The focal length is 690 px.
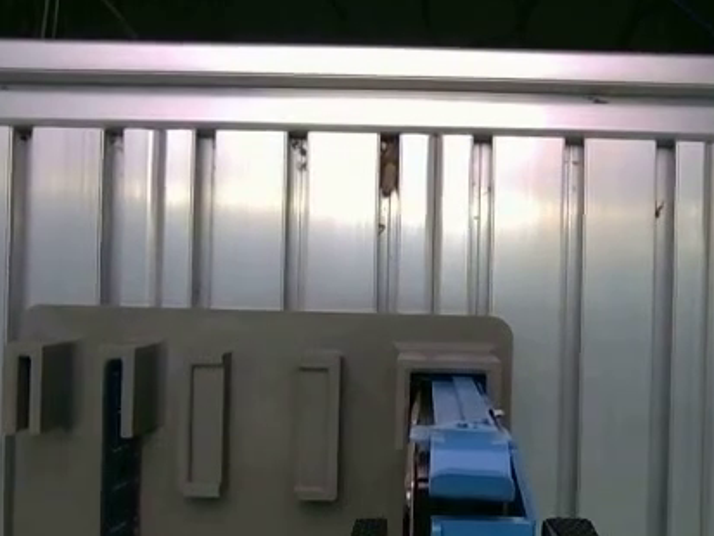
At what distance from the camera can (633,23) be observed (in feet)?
3.58

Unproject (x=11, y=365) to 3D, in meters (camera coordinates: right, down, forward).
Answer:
(-0.133, 0.038, 0.278)

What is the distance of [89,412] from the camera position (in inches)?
11.68

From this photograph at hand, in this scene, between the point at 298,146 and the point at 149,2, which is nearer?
the point at 298,146

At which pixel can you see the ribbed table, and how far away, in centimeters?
(709, 376), 28.3 centimeters

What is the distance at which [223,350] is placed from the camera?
0.29 m

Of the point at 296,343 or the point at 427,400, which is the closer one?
the point at 427,400

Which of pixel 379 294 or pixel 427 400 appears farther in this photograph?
pixel 379 294

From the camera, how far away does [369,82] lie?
298 millimetres

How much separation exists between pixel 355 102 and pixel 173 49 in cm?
8.2

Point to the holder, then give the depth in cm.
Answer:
[261,376], 29.0 cm

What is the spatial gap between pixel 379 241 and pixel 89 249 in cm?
12.6

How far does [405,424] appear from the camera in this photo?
0.26 meters

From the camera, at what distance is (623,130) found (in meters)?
0.29

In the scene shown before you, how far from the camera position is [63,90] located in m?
0.31

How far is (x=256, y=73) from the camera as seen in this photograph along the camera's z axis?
0.989 ft

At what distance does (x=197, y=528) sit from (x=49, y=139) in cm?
17.9

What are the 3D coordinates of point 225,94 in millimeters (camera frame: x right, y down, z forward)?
(-56, -75, 305)

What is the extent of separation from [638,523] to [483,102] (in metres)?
0.19

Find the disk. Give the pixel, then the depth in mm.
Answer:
(476,479), 130 mm
